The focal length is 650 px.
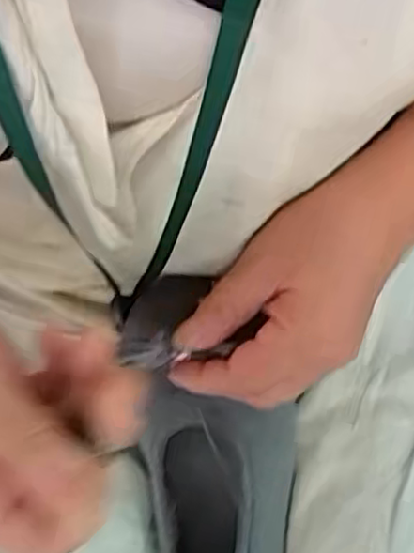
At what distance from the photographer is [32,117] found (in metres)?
0.23

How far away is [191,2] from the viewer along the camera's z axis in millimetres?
221

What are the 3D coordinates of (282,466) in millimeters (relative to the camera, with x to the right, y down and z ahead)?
(44, 111, 367)

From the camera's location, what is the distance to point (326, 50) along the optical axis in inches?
8.96

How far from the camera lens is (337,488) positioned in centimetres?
36.3

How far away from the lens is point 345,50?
0.750 ft

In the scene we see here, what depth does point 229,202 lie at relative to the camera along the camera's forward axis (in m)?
0.30

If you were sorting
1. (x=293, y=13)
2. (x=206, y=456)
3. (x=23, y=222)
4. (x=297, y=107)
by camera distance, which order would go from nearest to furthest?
(x=293, y=13), (x=297, y=107), (x=23, y=222), (x=206, y=456)

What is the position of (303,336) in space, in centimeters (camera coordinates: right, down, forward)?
(4.3, 2.8, 29.3)

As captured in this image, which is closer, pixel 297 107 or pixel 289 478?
pixel 297 107

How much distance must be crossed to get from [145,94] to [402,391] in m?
0.24

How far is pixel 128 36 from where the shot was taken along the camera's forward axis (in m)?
0.23

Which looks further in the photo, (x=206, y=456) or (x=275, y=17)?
(x=206, y=456)

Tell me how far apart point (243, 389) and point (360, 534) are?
11.6 cm

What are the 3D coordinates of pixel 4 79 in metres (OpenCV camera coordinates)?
(-0.064, -0.060, 0.221)

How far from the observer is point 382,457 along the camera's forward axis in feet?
1.21

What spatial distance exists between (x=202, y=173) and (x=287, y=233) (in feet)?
0.17

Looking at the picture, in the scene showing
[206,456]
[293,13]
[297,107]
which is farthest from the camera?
[206,456]

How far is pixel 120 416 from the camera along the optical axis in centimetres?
23.4

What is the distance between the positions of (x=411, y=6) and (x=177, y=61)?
0.07 meters

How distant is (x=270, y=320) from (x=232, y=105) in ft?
0.32

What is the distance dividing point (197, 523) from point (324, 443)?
0.314ft
